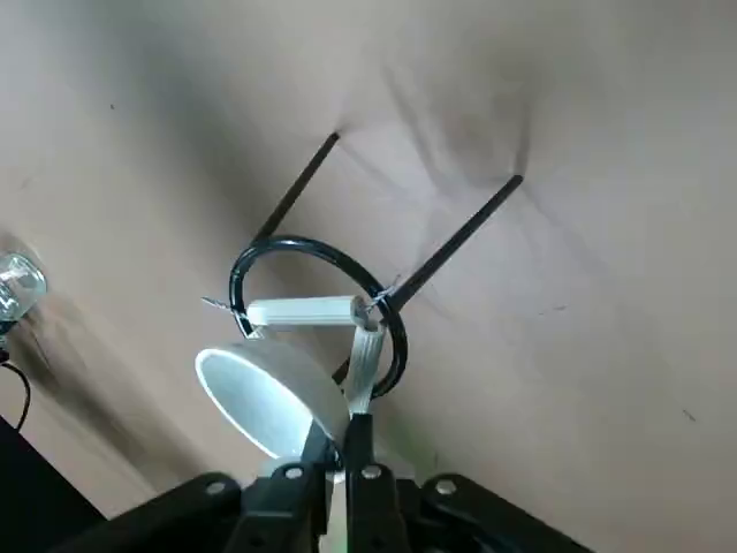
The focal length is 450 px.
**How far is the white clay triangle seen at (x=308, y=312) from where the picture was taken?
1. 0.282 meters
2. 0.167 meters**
2

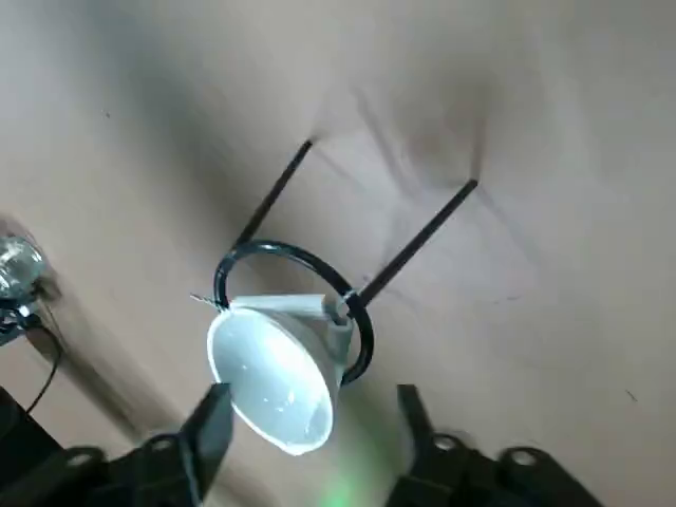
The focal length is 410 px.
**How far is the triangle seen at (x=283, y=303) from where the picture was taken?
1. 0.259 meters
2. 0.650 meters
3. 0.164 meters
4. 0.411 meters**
3

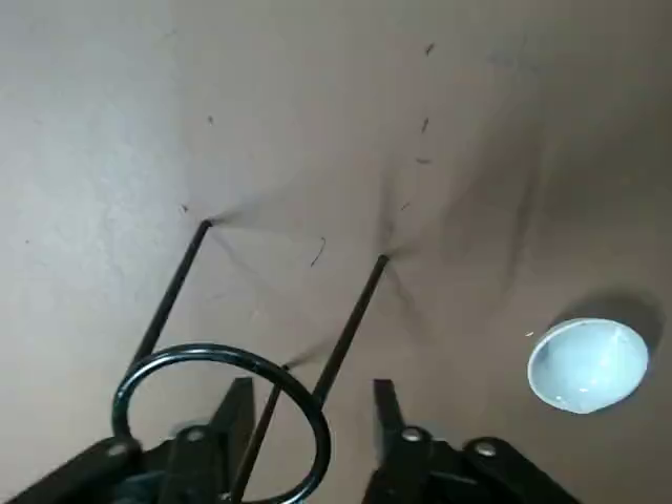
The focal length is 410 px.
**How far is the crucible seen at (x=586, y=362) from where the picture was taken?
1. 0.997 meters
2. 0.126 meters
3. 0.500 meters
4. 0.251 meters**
4

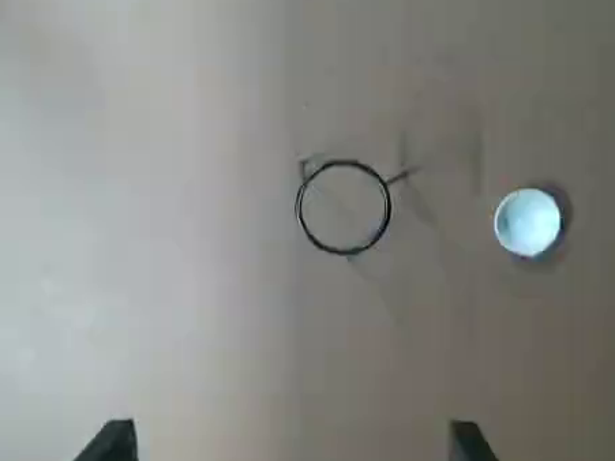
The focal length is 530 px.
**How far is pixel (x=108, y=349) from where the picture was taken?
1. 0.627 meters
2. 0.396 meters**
1

